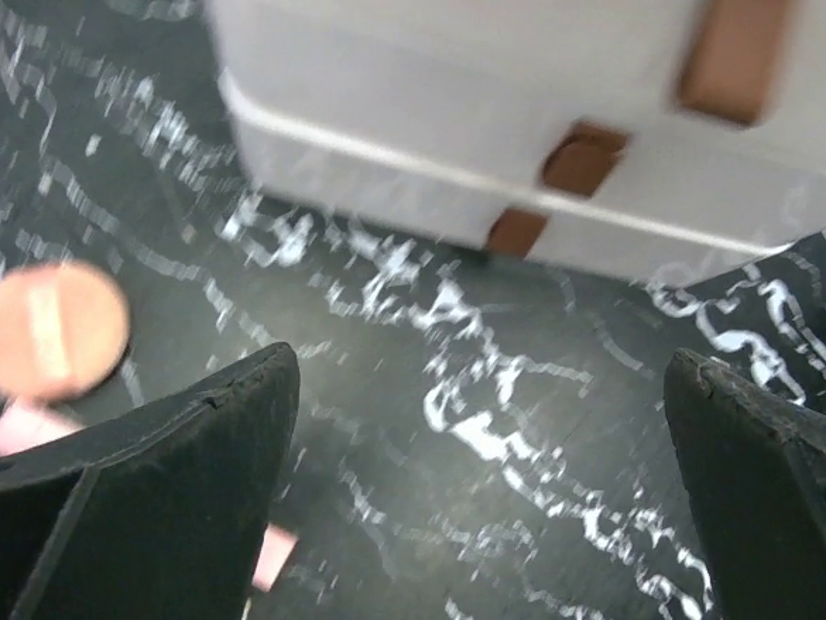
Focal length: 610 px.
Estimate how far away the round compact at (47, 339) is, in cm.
25.6
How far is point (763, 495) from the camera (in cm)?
9.7
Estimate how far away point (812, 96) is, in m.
0.171
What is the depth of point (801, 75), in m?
0.163
